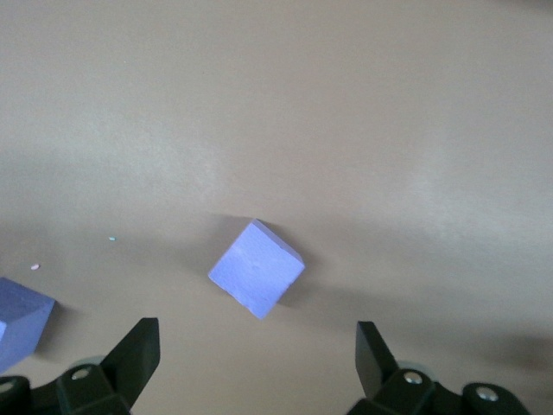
<question>Range to the point at [5, 226]?</question>
<answer>33.2 cm</answer>
<question>how far away is the point at [499, 355] from the camera in this shot</question>
<answer>34.4 cm</answer>
<question>How far does the camera sit from the point at [271, 114]?</question>
<answer>33.1 cm</answer>
<question>What's the depth to the point at [16, 270]?</question>
<answer>33.4 cm</answer>
